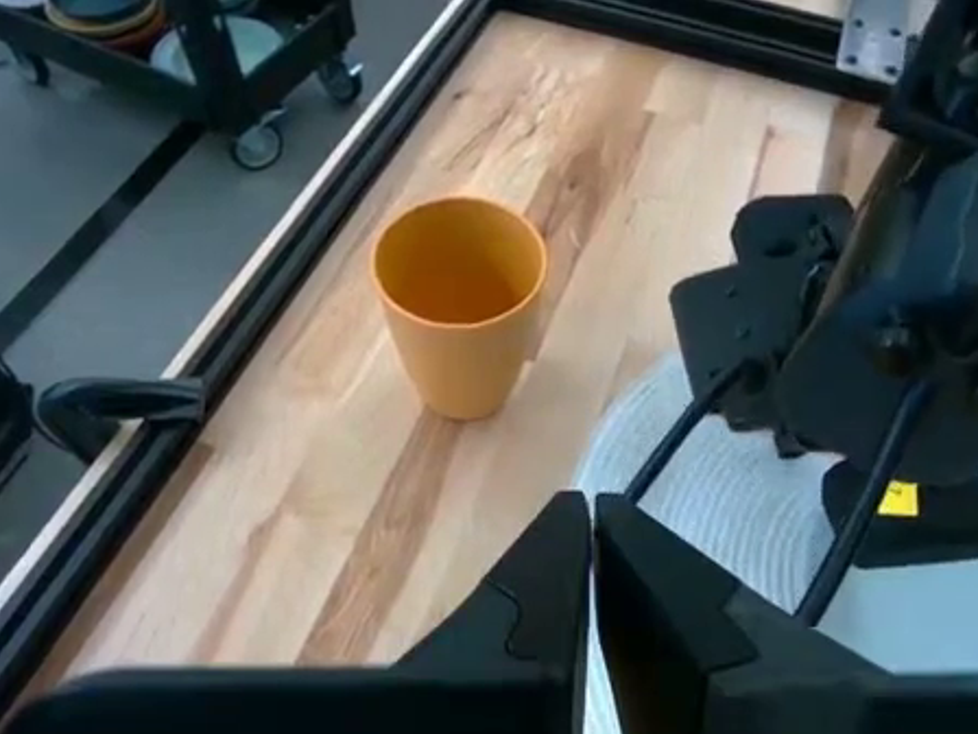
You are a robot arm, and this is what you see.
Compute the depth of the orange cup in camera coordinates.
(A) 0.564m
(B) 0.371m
(B)
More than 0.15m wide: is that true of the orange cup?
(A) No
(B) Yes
(A)
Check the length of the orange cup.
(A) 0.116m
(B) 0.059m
(A)
